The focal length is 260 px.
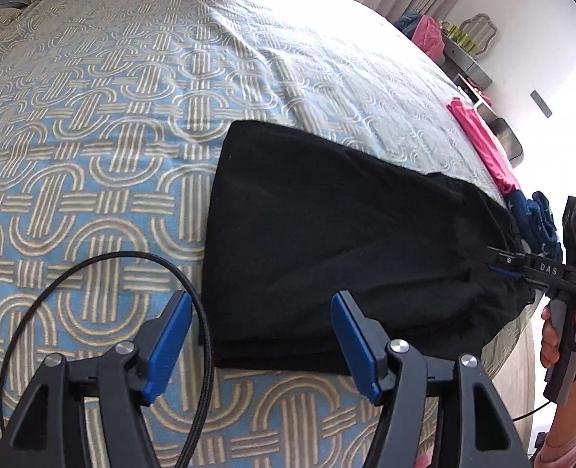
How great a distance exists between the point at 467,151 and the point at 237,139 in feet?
1.64

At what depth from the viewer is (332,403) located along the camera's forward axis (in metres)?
0.15

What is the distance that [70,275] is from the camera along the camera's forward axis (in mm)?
122

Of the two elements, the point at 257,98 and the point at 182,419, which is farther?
the point at 257,98

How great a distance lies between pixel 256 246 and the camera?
0.17 metres

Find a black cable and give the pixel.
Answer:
(204, 344)

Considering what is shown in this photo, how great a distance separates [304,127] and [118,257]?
0.21m

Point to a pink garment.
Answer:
(484, 149)

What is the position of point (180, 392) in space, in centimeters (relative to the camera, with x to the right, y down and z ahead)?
(-6.1, 9.4, 12.2)

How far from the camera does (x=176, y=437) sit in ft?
0.35

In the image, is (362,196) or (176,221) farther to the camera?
(362,196)

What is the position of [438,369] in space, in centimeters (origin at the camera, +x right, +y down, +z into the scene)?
(5.4, 4.7, 7.1)

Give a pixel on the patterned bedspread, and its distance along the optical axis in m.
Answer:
[81,153], 0.159 m

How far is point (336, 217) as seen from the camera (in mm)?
202

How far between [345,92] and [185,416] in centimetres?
40.6

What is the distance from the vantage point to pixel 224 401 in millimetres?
129

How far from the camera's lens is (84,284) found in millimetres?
124

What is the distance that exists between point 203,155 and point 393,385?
203 mm

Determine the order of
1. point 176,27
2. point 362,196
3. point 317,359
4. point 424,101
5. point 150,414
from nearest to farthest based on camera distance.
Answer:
point 150,414, point 317,359, point 362,196, point 176,27, point 424,101

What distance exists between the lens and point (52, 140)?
0.499 feet
